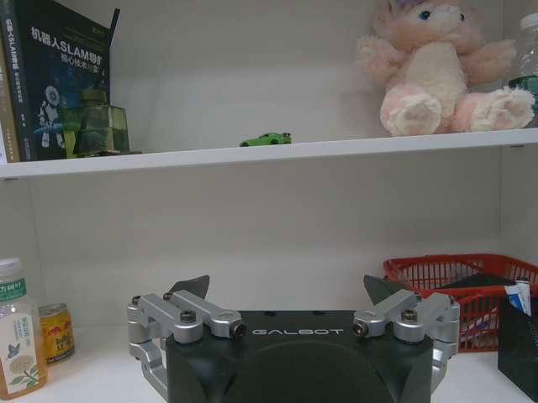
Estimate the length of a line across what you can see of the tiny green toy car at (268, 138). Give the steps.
Physical size: about 7.2 cm
Edges: (245, 140), (290, 137)
Size in pixels = sqrt((290 - 245)^2 + (140 - 137)^2) = 45 px
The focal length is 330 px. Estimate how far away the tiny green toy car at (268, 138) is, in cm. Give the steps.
Distance = focal length * physical size / size in pixels = 330 * 7.2 / 45 = 52.8 cm
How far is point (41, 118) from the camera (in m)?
0.50
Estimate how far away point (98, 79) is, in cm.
62.0
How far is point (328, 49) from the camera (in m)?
0.63
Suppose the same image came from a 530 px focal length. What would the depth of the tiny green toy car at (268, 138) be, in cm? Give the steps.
Distance = focal length * physical size / size in pixels = 530 * 7.2 / 45 = 84.8 cm
